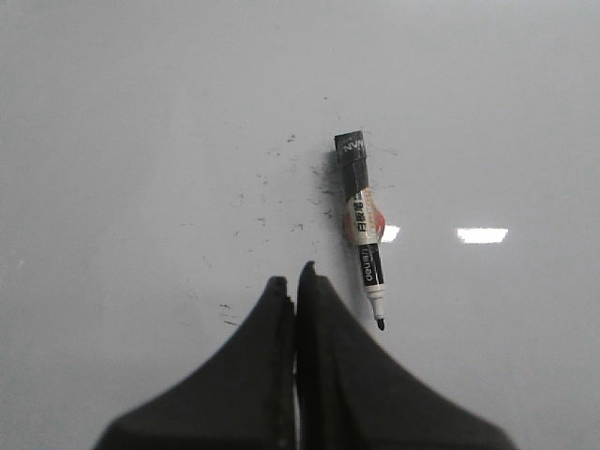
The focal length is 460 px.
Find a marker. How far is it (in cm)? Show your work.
Position in the image: (363, 219)
Edges: (345, 233), (382, 229)
Size in pixels = sqrt((382 - 345)^2 + (233 - 229)^2) = 37 px
Actual size ≈ 2.7 cm
Distance from the camera = focal length * actual size / size in pixels = 460 * 2.7 / 37 = 33.6 cm
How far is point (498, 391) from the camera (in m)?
0.330
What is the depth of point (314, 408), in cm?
8.2
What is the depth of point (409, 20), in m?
0.361
